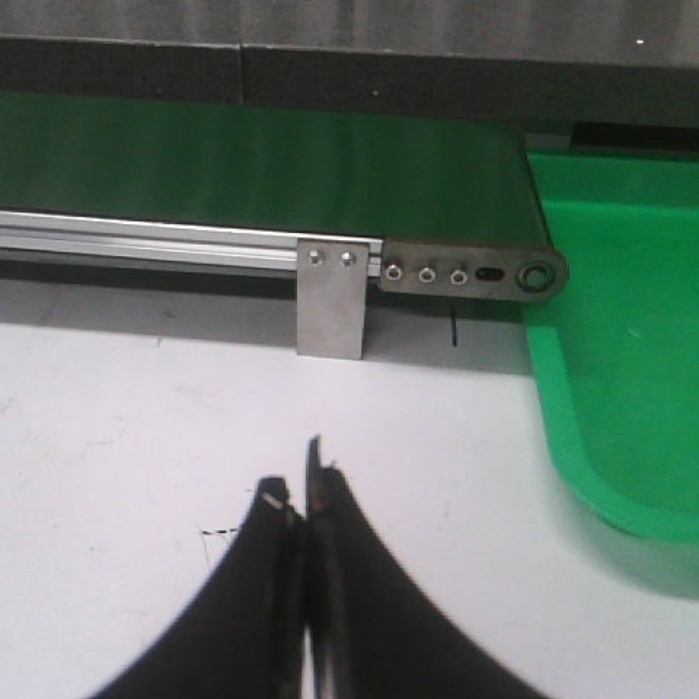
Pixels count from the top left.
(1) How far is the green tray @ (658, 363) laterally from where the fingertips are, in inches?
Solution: 7.1in right.
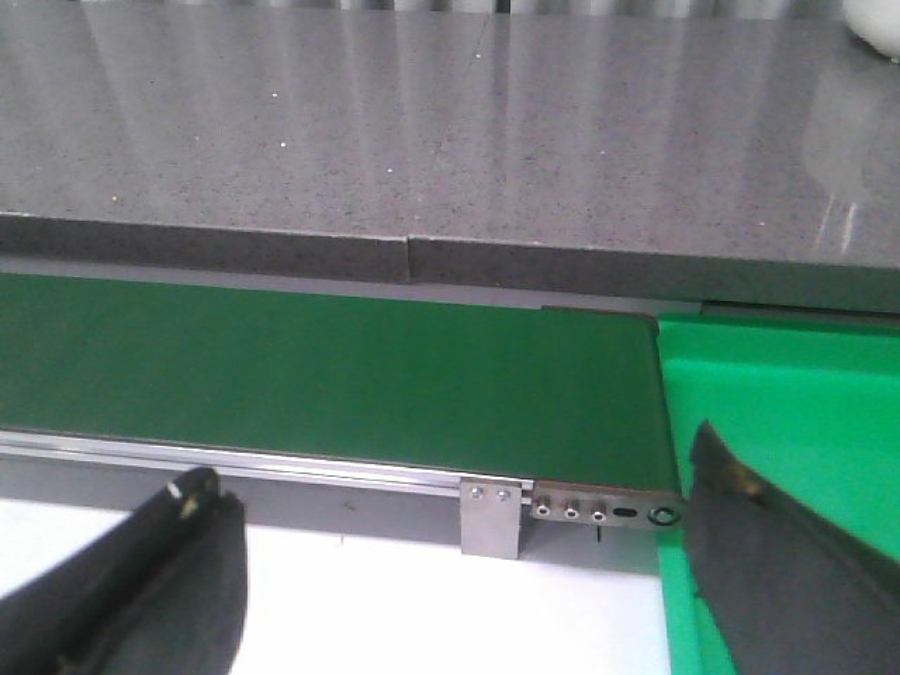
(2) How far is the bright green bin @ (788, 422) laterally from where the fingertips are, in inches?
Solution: 9.3in right.
